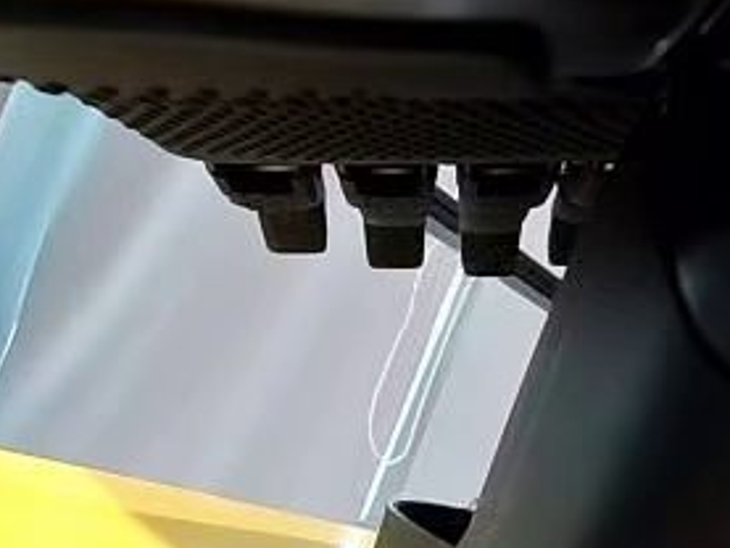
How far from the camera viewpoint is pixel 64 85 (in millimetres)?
72

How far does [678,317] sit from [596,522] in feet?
0.056

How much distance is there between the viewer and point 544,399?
67 mm

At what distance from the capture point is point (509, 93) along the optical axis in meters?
0.061

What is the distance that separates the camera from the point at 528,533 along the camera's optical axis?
66 millimetres

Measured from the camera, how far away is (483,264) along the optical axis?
0.155 m

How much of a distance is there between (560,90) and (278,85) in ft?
0.074

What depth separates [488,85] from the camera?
0.061 meters

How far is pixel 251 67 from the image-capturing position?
0.208 feet

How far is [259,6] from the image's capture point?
0.058 meters

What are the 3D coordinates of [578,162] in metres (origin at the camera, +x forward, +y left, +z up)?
(0.094, -0.026, 0.013)

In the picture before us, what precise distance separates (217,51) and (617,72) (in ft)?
0.097

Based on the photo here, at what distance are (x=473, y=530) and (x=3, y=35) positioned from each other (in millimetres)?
59

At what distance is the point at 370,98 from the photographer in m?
0.068

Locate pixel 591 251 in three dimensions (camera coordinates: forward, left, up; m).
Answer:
(0.064, -0.019, 0.002)

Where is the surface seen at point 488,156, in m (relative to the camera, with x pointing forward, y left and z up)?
(0.088, -0.014, 0.013)
